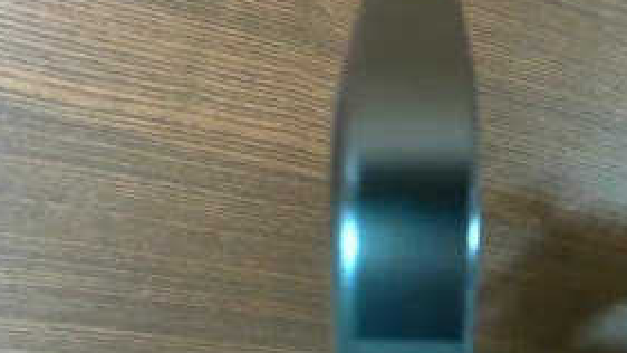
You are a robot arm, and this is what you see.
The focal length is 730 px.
Report the depth value at the surface at (x=119, y=327). [cm] 31.6 cm.
I'm trying to figure out if the surface at (x=413, y=7) or the surface at (x=239, y=316) is closer to the camera. Which? The surface at (x=413, y=7).
What's the camera depth reading for the surface at (x=128, y=141) in cm? 30.1 cm.
What distance separates the surface at (x=326, y=48) from the camera in cm? 30.7 cm.
What's the camera's distance to the surface at (x=47, y=193) in cm? 30.0 cm.
